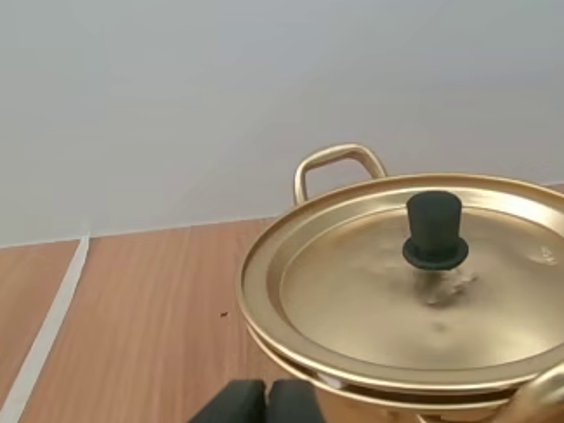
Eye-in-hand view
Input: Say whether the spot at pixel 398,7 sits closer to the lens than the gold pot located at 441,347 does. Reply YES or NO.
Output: NO
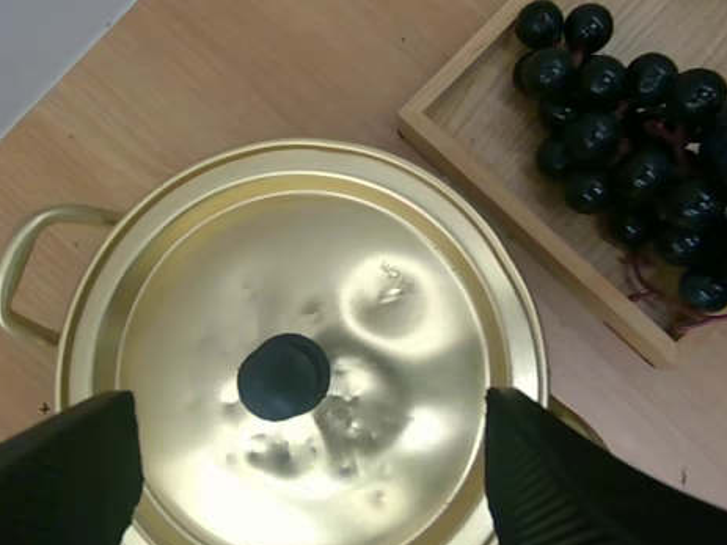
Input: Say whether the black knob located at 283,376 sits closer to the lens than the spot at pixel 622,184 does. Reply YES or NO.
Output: YES
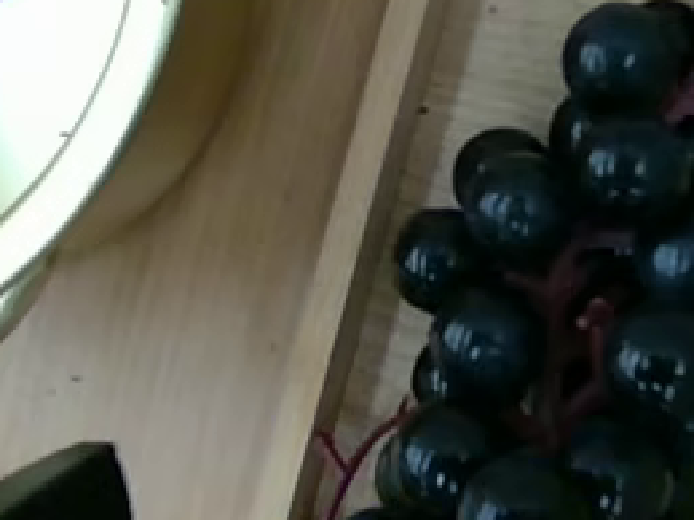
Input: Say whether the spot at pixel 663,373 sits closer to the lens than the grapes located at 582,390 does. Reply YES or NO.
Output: YES
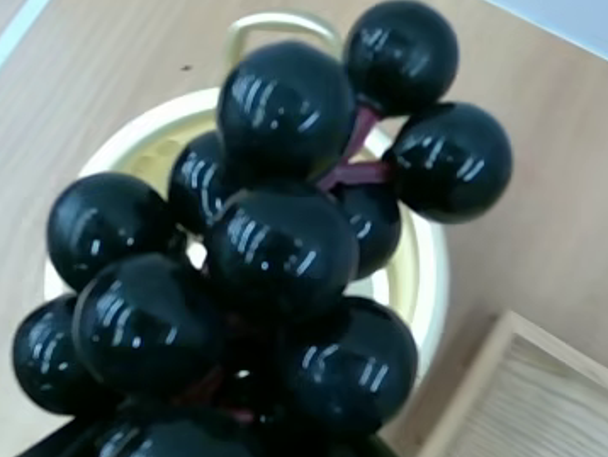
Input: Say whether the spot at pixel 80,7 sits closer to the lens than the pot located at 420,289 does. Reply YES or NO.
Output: NO
